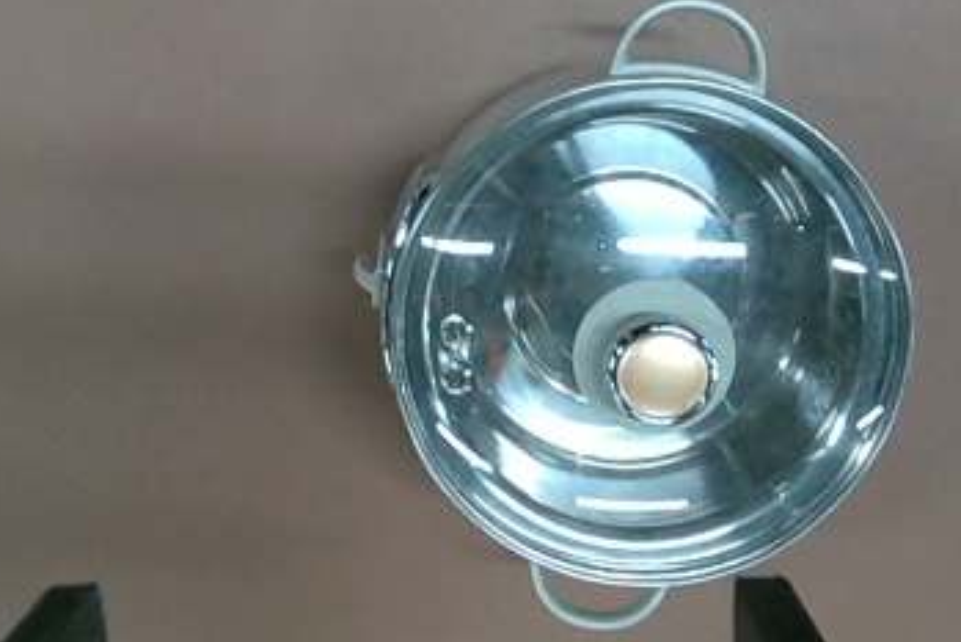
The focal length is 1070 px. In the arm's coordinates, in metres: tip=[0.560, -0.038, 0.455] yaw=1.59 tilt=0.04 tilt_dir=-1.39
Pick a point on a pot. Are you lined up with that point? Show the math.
Pot: pixel (640, 290)
Going straight down, the gripper lands at: (496, 234)
Offset right in the image ≈ 0.064 m
Offset up in the image ≈ -0.012 m
Image right, in the arm's axes = (cos(yaw), sin(yaw)) = (cos(1.59), sin(1.59)) = (-0.019, 1.000)
Image up, in the arm's axes = (-sin(yaw), cos(yaw)) = (-1.000, -0.019)
Move = offset right * image right + offset up * image up = 0.064 * (-0.019, 1.000) + (-0.012) * (-1.000, -0.019) = (0.011, 0.064) m
Target = tip + move = (0.560, -0.038) + (0.011, 0.064) = (0.571, 0.026) m
Length of the move = sqrt(0.011^2 + 0.064^2) = 0.065 m
Lined up (within 0.02 m)? 0.065 >= 0.02, so no
